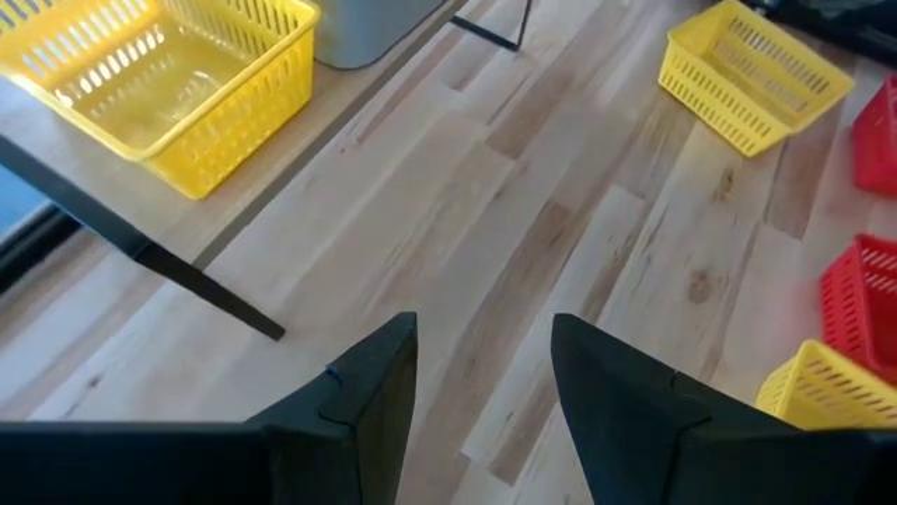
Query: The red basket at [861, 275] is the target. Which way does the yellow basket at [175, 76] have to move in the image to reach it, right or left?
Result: right
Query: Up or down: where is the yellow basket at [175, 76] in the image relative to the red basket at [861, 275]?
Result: up
